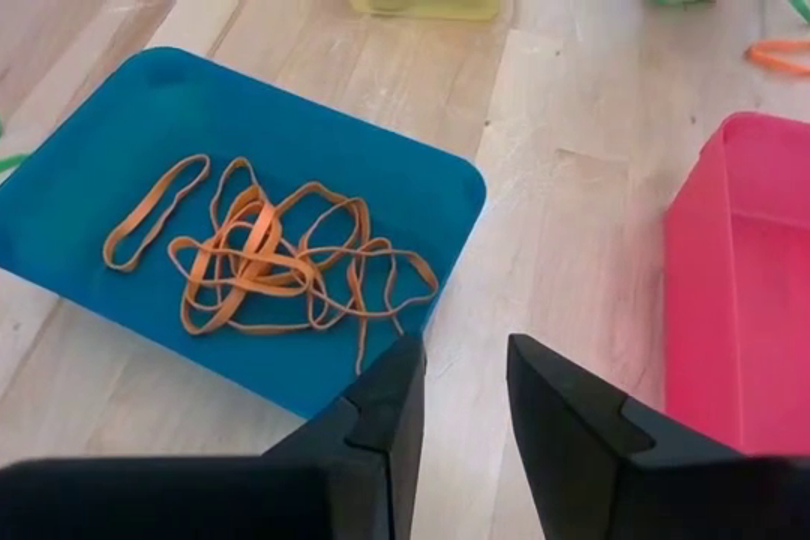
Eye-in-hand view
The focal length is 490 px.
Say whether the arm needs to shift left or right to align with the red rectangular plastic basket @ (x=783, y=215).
right
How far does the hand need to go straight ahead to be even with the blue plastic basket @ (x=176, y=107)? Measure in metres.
0.18 metres
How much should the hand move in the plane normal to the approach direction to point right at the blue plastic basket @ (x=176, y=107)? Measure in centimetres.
14 centimetres to the left, then 5 centimetres up
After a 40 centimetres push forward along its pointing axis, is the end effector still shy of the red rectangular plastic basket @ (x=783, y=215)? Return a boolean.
false
